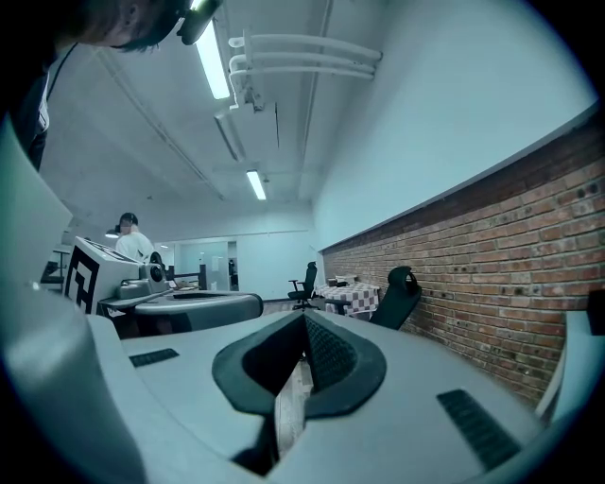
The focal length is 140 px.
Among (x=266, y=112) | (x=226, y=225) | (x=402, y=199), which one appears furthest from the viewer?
(x=226, y=225)

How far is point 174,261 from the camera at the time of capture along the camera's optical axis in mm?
3825

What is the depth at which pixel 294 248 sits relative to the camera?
4.188 meters

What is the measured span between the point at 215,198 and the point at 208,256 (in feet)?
6.111

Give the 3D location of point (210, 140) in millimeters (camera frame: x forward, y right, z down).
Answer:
(1885, -1642, -1734)

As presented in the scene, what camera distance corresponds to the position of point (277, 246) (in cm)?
412.8

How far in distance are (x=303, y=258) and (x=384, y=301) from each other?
3.185m

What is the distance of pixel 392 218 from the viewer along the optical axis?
1125mm

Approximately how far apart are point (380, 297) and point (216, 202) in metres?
4.882

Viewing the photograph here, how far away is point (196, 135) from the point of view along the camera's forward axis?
1.699 metres

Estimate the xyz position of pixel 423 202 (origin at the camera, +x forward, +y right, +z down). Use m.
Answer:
(0.764, 0.782, -0.250)

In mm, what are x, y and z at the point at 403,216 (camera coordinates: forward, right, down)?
(1103, 860, -209)

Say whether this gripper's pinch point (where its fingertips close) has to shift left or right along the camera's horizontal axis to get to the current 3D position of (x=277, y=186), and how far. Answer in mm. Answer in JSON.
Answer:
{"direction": "left", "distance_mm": 743}

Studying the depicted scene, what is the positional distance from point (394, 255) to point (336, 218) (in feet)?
4.445

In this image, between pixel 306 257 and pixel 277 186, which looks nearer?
pixel 277 186

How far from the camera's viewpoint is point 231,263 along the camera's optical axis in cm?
408.9

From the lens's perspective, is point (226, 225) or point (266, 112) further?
point (226, 225)

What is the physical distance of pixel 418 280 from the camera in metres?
0.961

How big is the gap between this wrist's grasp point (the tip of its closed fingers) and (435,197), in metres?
1.023

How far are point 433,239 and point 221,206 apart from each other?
16.216 ft

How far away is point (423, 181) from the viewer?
0.727 metres

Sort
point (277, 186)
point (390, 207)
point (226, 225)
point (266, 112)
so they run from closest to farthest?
point (390, 207) < point (266, 112) < point (277, 186) < point (226, 225)

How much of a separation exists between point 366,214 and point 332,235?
1.292 meters

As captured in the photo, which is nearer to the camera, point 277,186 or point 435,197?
point 435,197

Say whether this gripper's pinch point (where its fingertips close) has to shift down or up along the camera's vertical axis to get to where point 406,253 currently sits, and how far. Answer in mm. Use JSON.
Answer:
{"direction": "down", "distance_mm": 63}

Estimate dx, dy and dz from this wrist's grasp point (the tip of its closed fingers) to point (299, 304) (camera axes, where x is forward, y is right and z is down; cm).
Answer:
(318.3, -14.5, 151.3)

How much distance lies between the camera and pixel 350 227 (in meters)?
1.914
